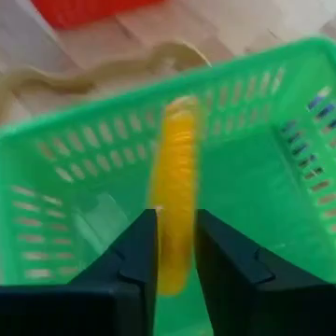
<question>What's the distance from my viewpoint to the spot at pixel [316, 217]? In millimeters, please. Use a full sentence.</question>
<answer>Measured from the camera, the spot at pixel [316, 217] is 160 mm away.</answer>
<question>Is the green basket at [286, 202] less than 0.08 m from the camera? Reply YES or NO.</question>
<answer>NO</answer>
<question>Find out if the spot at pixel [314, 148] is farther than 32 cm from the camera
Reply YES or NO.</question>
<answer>NO</answer>
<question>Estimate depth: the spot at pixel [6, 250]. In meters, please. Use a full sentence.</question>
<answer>From where the picture was taken, the spot at pixel [6, 250] is about 0.105 m away.</answer>
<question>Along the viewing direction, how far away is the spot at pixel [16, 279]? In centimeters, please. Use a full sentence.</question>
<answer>Relative to the camera, the spot at pixel [16, 279] sits at a depth of 10.2 cm.</answer>
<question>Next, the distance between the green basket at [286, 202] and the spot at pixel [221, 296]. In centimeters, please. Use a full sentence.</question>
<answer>The distance of the green basket at [286, 202] from the spot at pixel [221, 296] is about 10.2 cm.</answer>
